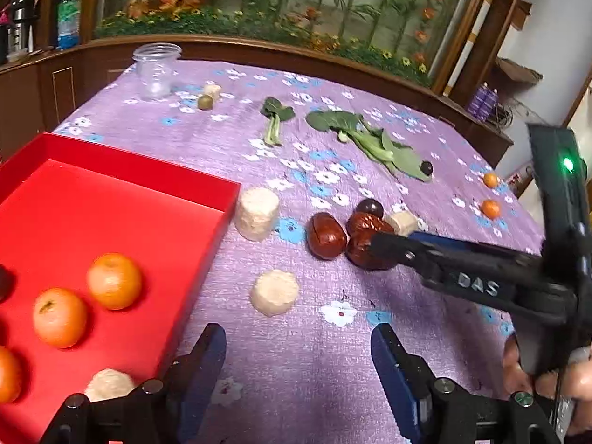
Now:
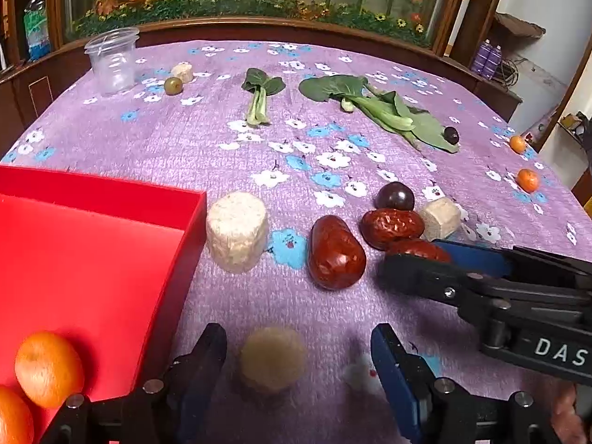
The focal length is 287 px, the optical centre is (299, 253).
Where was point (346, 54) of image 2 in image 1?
[349, 90]
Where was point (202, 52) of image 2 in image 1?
[226, 74]
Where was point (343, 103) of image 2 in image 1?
[340, 134]
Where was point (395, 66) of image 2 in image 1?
[391, 105]
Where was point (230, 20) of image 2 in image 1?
[249, 43]
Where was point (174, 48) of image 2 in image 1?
[202, 66]
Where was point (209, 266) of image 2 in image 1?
[234, 234]
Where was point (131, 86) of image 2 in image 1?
[166, 95]
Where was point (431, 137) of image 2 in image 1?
[409, 168]
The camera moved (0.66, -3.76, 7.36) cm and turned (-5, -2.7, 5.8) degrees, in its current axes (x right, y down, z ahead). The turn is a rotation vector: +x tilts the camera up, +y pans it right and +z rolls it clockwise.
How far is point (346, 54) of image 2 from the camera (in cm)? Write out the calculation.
Match in image 1: (349, 90)
Lens distortion: too large to triangulate
Depth ≈ 49.0 cm
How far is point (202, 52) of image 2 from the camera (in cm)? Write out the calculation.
Match in image 1: (226, 74)
Lens distortion: too large to triangulate
Depth ≈ 40.7 cm
